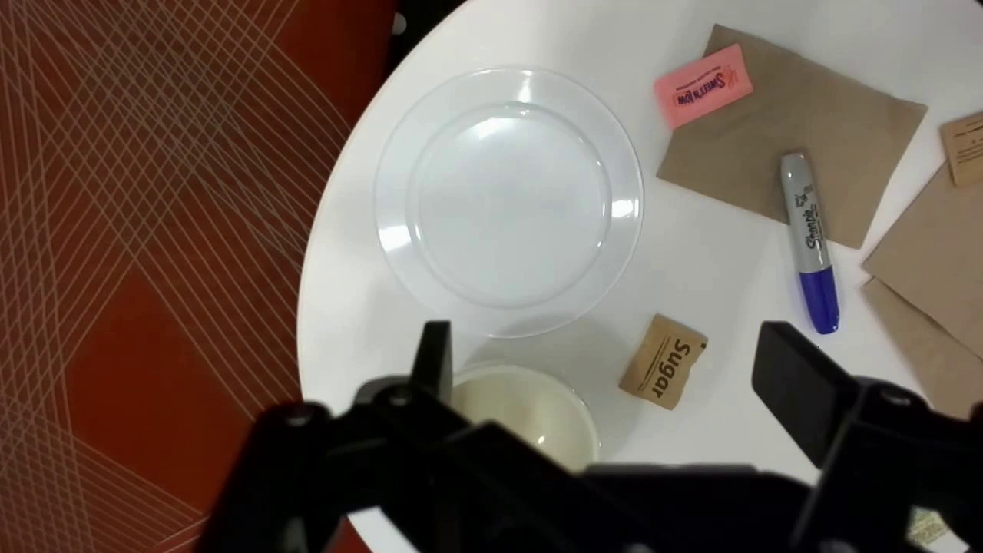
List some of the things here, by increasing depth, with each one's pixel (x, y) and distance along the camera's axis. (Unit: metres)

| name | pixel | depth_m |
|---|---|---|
| pink sweetener packet | [693, 91] | 0.385 |
| clear plastic plate | [508, 200] | 0.396 |
| brown paper napkin | [855, 135] | 0.398 |
| purple sharpie marker | [812, 262] | 0.403 |
| brown paper napkin | [931, 256] | 0.423 |
| brown sugar packet | [658, 372] | 0.427 |
| white bowl | [537, 407] | 0.430 |
| brown paper napkin | [950, 375] | 0.447 |

